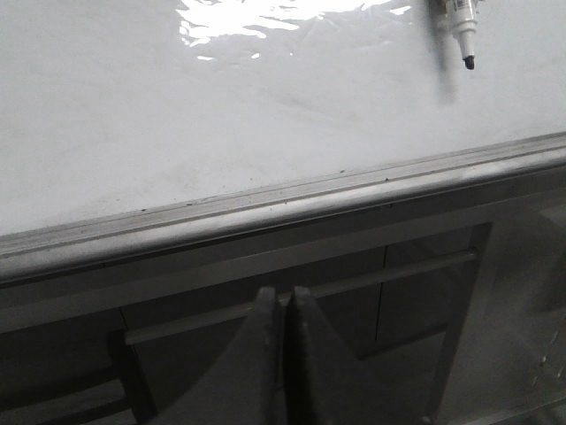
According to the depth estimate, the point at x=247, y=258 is 234 mm from the camera.
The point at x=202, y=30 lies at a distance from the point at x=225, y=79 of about 30 mm.
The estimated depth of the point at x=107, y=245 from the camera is 215 mm.
